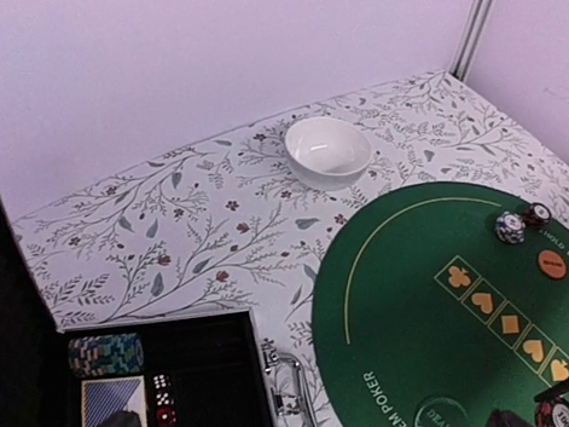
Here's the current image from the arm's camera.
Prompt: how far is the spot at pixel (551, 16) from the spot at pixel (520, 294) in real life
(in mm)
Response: 559

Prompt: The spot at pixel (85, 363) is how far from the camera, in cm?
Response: 34.4

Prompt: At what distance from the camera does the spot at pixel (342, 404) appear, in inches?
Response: 14.7

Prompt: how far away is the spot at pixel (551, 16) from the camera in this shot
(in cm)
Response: 62.3

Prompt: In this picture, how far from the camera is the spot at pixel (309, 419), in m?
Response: 0.358

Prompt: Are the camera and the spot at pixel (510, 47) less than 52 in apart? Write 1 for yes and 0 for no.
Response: 1

